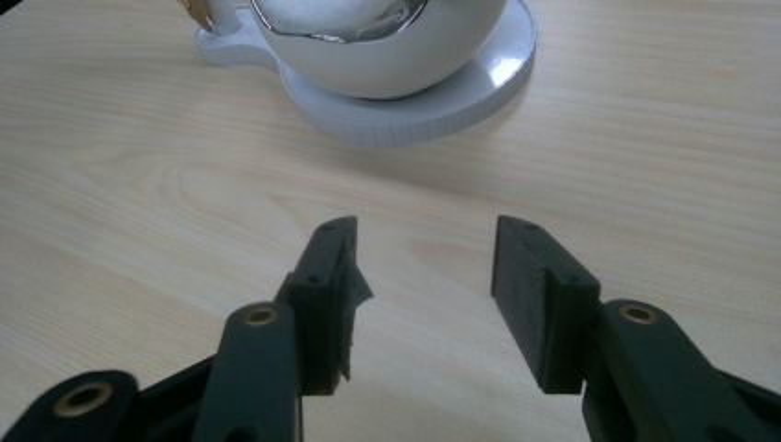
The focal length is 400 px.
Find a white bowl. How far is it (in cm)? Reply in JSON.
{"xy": [384, 69], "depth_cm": 18.4}
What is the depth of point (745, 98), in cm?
20.5
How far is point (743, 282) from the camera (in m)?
0.156
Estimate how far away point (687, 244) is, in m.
0.168
